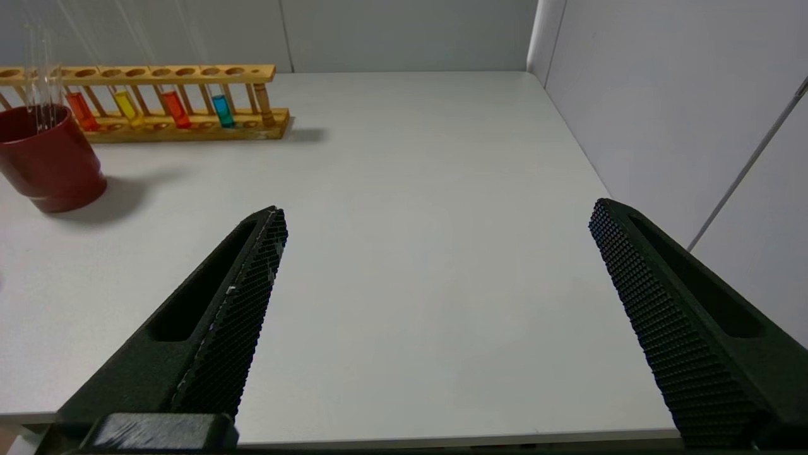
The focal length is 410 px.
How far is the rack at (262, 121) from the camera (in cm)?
54.9
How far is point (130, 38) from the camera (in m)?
0.696
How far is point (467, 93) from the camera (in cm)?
71.7
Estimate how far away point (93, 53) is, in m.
0.704
